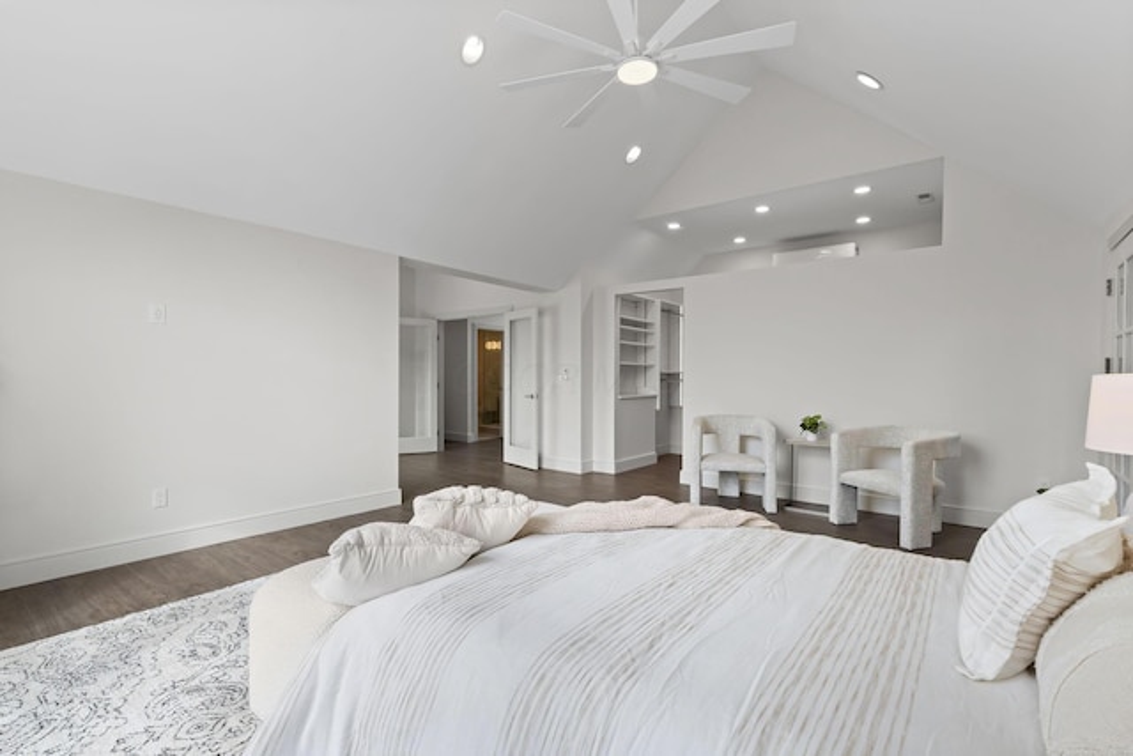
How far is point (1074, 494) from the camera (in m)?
1.25
